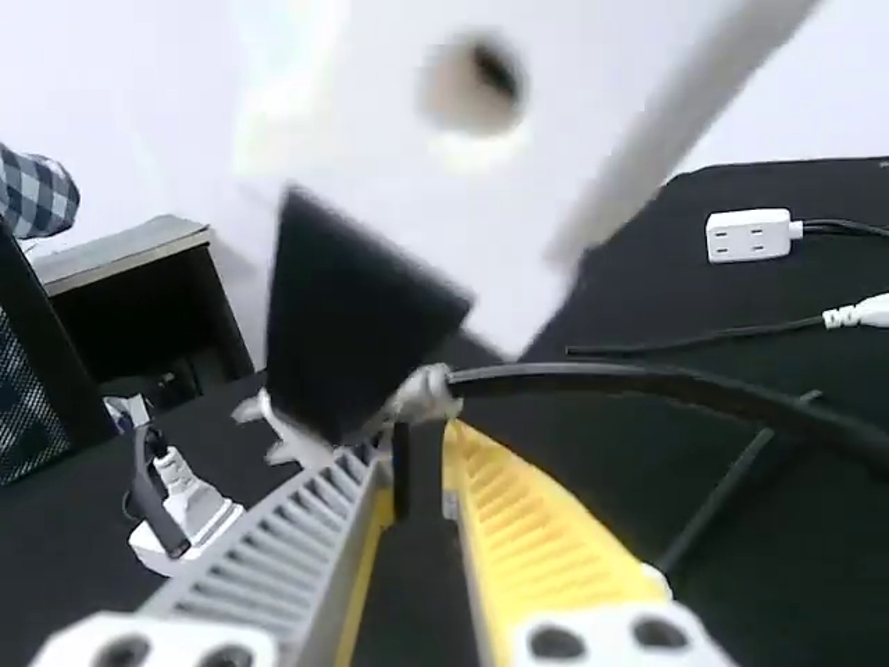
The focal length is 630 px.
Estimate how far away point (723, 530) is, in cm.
22.6
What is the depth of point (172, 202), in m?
1.463
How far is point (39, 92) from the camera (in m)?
1.371
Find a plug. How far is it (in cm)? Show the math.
Location: (752, 235)
Opposite edges: (706, 238), (801, 232)
Span in the image = sqrt((801 - 706)^2 + (238 - 232)^2) = 95 px
Real span: about 6.3 cm
Distance from the camera = focal length * real span / span in the image = 630 * 6.3 / 95 = 41.8 cm
